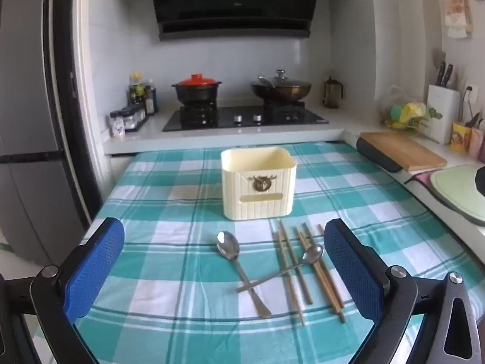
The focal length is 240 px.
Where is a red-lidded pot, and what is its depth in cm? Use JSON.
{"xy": [195, 90], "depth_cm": 108.8}
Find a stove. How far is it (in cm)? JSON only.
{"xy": [197, 117], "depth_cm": 112.8}
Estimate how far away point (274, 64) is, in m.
1.383
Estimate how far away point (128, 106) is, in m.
1.143
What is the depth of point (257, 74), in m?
1.403
